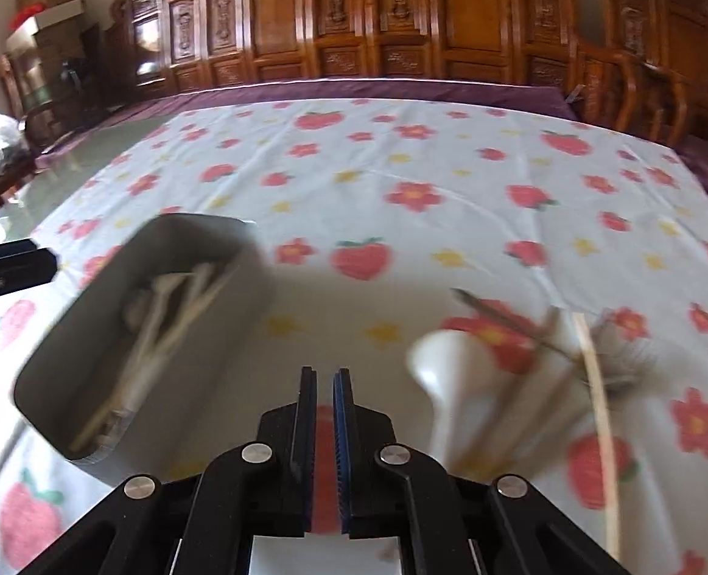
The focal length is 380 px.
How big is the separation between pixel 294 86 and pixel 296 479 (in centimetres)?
129.3

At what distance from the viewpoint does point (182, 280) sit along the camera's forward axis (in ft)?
0.94

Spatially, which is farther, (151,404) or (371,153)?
(371,153)

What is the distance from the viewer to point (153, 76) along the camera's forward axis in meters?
1.38

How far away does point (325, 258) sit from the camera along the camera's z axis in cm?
31.5

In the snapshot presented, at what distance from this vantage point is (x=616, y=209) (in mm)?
338

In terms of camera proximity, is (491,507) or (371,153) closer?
(491,507)

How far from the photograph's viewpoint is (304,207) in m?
0.37

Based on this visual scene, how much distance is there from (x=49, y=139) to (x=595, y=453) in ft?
6.67

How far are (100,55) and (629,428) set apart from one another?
2.35 metres

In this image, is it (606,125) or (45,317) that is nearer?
(45,317)

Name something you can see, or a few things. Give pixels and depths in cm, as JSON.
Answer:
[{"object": "white spoon", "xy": [441, 365], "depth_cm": 20.8}, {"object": "tray", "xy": [81, 365], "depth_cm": 23.6}]

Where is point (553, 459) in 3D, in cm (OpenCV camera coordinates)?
(11.7, 9.8, 17.9)

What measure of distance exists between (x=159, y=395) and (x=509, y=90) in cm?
114.9

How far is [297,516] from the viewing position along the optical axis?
6.5 centimetres

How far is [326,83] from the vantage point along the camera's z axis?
3.626 ft

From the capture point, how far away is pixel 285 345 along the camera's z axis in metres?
0.26

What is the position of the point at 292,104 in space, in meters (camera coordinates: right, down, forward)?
(-0.109, -0.339, 0.631)
